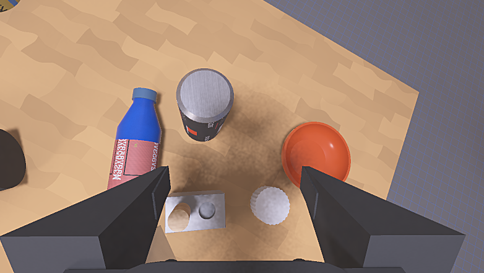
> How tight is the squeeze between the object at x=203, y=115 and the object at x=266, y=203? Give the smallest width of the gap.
0.095 metres.
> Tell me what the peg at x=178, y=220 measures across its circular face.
0.019 metres.
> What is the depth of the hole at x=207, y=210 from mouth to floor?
0.011 metres.
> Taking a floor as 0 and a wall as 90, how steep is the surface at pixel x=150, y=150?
47°.
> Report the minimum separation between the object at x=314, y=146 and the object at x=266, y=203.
0.018 metres.
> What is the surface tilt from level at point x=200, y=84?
0°.
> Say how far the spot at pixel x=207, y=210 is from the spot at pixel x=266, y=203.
0.079 metres.
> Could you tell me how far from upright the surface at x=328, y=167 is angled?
56°.
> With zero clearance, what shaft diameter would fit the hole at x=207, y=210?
0.019 metres.
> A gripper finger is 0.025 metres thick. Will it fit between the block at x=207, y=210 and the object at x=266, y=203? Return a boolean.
True
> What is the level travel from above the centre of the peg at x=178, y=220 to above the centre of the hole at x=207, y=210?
0.027 metres.
